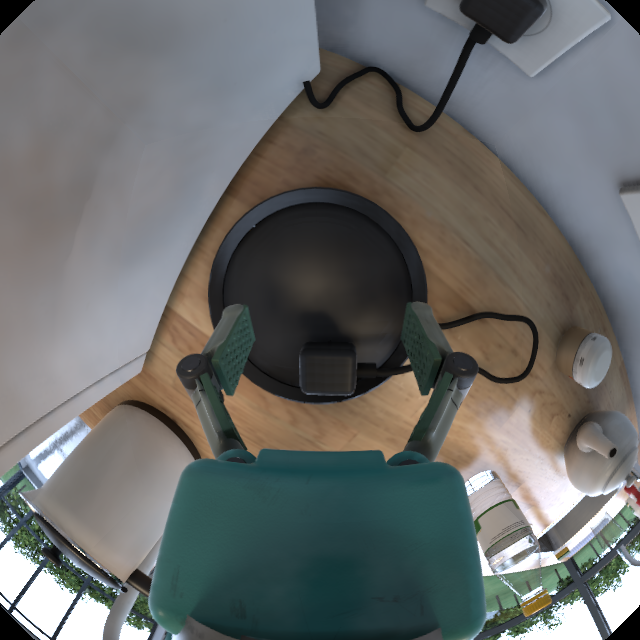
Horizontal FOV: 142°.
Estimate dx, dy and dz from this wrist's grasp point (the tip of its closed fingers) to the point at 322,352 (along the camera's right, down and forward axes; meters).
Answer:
(-0.002, 0.018, 0.035)

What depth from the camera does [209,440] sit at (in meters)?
0.078

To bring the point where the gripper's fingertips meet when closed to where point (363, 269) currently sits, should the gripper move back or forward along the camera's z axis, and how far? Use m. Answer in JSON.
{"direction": "forward", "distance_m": 0.061}

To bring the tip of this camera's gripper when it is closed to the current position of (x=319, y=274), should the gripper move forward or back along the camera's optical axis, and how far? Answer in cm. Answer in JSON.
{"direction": "forward", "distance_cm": 6.4}

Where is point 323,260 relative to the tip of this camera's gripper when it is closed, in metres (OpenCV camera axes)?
(-0.001, -0.050, 0.061)

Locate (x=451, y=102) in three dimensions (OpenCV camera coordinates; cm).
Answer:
(11.9, -19.7, 15.3)

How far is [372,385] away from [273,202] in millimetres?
171

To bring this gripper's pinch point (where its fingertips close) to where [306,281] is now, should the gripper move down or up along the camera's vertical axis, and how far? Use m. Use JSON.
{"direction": "up", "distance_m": 0.034}

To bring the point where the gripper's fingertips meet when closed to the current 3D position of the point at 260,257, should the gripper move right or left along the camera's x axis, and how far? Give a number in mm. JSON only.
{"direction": "left", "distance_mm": 51}

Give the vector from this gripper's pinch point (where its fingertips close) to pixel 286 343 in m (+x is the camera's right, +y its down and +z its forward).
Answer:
(-0.032, 0.016, 0.078)

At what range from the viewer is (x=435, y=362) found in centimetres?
9.6

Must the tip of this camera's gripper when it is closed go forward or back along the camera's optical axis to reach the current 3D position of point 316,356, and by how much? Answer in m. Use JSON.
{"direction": "forward", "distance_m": 0.035}

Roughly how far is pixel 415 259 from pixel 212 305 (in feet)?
0.555

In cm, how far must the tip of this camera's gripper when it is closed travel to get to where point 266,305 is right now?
8.7

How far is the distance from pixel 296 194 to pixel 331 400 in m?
0.173

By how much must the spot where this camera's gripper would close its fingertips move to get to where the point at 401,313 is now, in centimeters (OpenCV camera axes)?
(6.3, -0.9, 6.8)

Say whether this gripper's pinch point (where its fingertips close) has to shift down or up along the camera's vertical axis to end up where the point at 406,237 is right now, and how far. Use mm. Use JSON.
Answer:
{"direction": "up", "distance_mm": 67}

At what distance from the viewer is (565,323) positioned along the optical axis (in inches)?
8.31

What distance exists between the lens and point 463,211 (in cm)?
19.5

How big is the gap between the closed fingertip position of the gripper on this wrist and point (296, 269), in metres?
0.080
